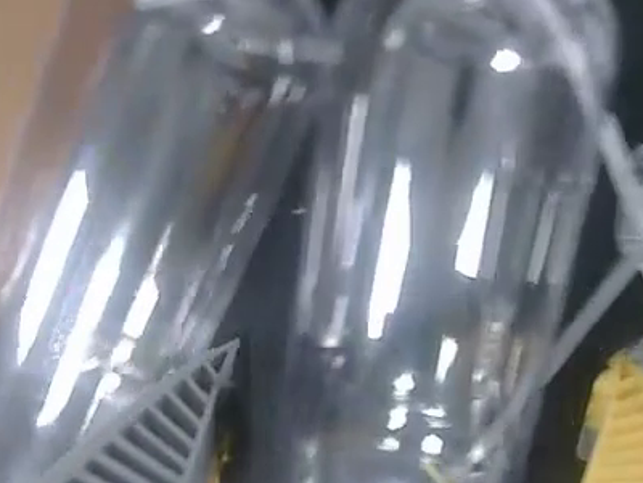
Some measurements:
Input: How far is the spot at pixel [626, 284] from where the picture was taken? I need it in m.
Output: About 0.140 m
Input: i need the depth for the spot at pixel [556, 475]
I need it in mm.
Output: About 148 mm
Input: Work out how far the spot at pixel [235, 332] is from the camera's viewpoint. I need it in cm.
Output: About 15.7 cm
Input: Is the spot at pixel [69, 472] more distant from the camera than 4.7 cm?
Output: Yes
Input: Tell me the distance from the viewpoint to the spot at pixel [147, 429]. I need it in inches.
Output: About 4.2 in
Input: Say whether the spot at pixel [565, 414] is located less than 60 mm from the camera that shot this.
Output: No
